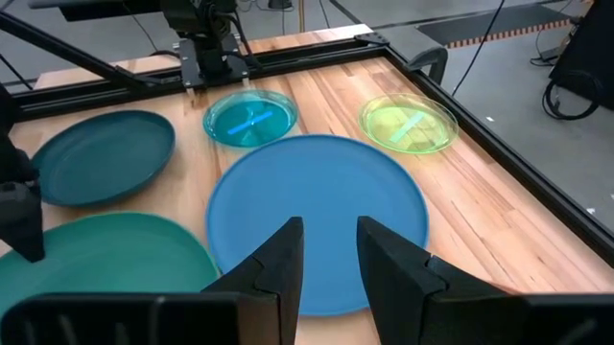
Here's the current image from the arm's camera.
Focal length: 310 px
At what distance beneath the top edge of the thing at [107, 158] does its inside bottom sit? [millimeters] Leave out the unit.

19

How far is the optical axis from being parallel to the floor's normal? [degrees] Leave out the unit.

43

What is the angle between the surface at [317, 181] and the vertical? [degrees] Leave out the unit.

90

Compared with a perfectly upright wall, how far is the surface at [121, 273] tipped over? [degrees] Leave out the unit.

83

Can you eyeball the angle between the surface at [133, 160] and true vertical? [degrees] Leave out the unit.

88

